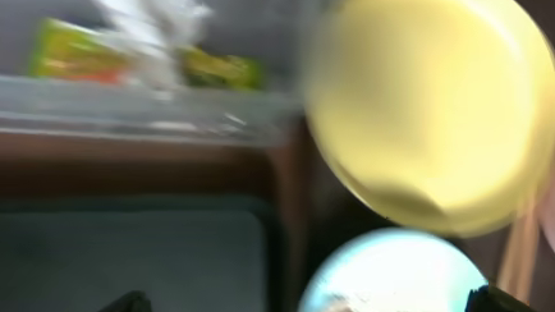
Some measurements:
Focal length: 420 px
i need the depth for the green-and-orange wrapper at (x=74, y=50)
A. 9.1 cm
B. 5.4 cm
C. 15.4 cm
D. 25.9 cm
D. 25.9 cm
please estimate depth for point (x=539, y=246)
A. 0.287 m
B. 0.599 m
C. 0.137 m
A. 0.287 m
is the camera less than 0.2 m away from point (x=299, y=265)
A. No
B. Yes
A. No
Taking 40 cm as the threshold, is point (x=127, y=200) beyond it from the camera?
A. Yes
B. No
B. No
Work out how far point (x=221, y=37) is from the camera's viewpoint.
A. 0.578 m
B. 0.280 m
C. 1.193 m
B. 0.280 m
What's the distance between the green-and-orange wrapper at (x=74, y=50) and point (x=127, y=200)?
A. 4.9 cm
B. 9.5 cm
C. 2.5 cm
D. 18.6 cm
B. 9.5 cm
